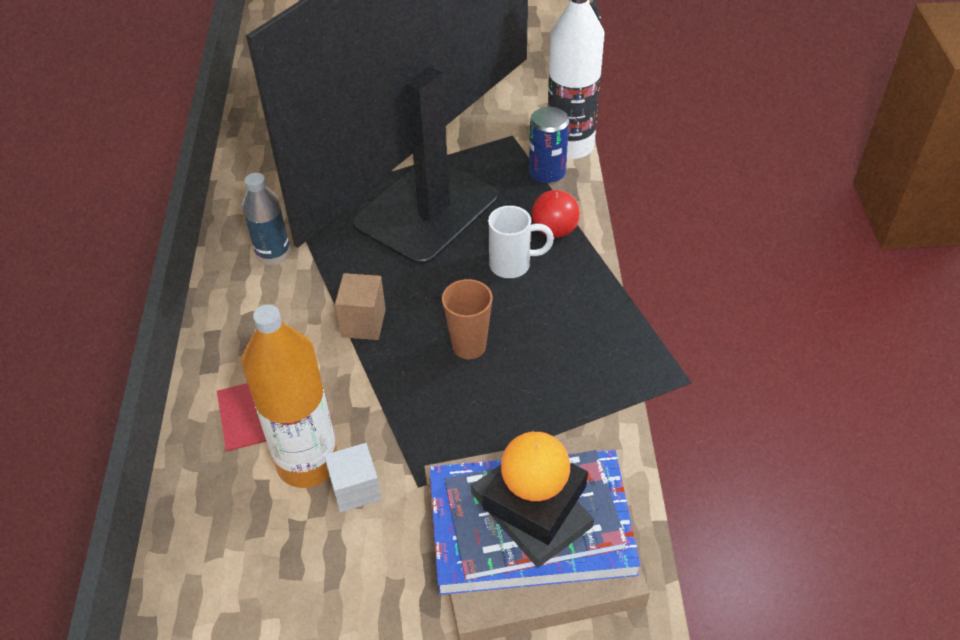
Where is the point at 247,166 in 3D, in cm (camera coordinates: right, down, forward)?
(-42.0, -27.7, 179.1)

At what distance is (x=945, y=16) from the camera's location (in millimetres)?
2174

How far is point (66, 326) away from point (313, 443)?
1318 mm

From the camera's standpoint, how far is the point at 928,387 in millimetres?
2186

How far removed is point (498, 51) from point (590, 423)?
0.652m

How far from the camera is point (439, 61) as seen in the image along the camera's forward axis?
1522 mm

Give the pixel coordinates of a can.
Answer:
[548, 144]

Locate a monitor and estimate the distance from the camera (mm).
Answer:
(381,110), 1458 mm

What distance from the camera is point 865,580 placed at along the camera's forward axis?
1.894m

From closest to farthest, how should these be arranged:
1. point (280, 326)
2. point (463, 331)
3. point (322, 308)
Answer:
point (280, 326), point (463, 331), point (322, 308)

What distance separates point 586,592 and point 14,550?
4.295 ft

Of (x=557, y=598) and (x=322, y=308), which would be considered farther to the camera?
(x=322, y=308)

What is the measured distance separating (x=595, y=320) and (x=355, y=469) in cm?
45.8

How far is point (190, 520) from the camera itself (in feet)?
4.345

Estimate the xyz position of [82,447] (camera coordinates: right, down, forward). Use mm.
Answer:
(-852, 273, 2126)

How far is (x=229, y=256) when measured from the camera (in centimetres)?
164.4

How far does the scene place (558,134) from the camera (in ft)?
5.444

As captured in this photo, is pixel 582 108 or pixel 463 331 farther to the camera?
pixel 582 108

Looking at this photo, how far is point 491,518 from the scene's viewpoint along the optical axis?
122.6cm
